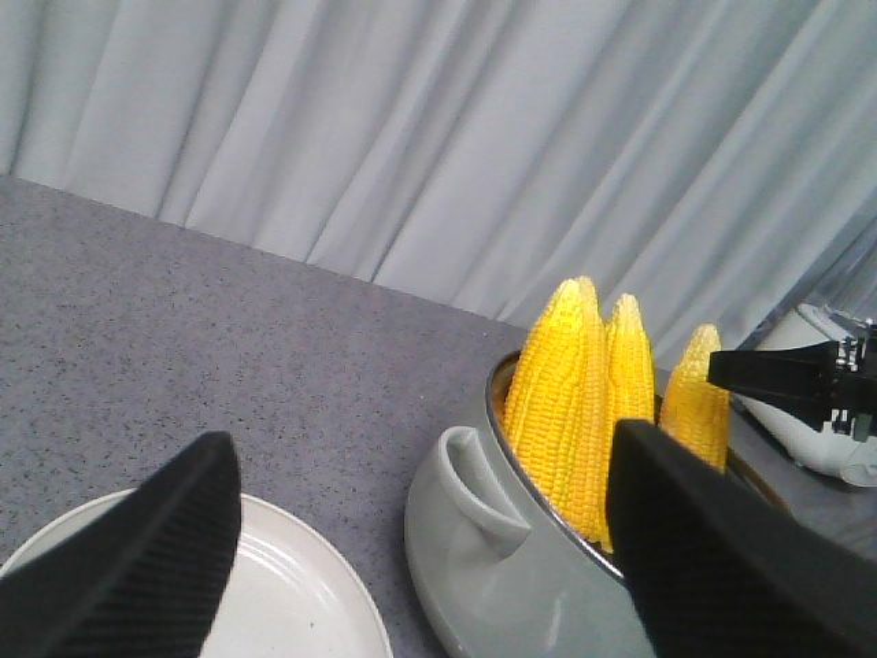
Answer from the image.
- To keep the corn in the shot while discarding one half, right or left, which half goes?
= left
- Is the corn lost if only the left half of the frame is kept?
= yes
